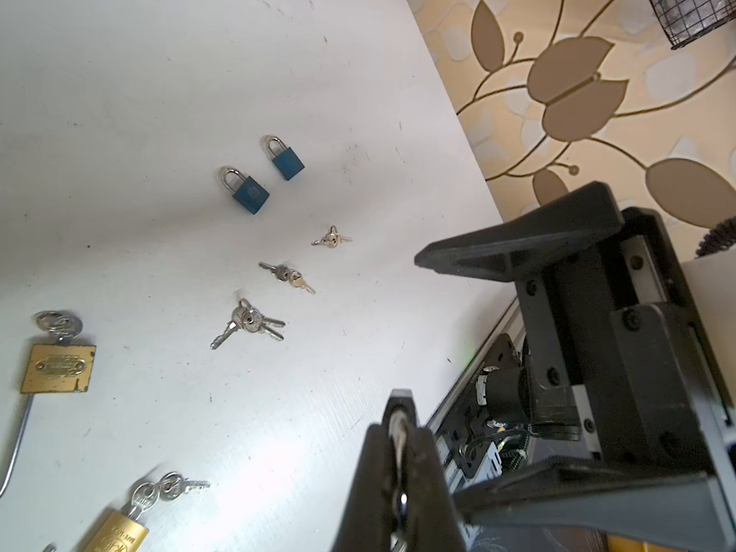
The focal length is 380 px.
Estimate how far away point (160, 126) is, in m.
0.31
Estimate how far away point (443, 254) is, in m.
0.14
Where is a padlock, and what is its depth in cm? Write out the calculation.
Position in the image: (251, 195)
Edge pixels: (222, 171), (262, 205)
Size in the image = sqrt((262 - 222)**2 + (205 - 171)**2) = 52 px
Actual size ~ 4.5 cm
Distance = focal length * actual size / size in the image = 380 * 4.5 / 52 = 32.9 cm
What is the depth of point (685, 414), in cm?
12.4
